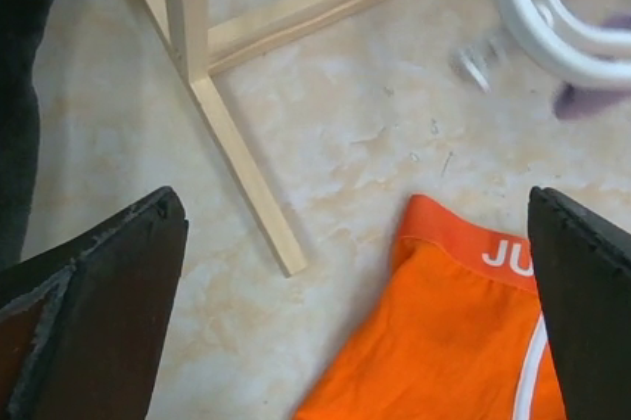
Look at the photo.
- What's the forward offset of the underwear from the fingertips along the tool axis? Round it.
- 3 centimeters
